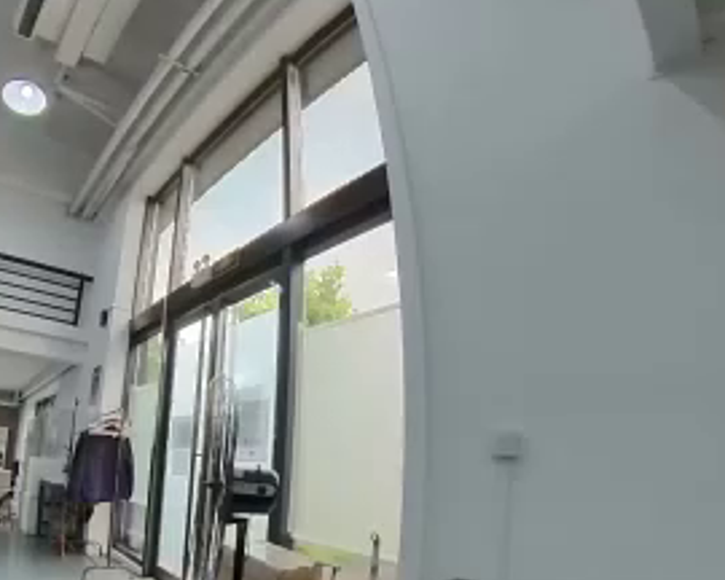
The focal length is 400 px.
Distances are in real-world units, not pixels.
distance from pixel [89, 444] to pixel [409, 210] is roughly 300.0 cm
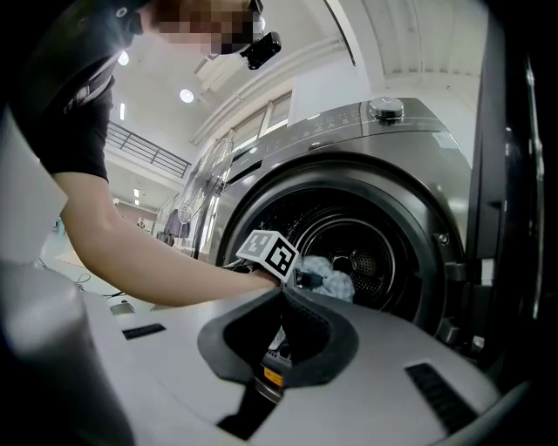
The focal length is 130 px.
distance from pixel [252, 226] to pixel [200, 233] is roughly 78.0 cm
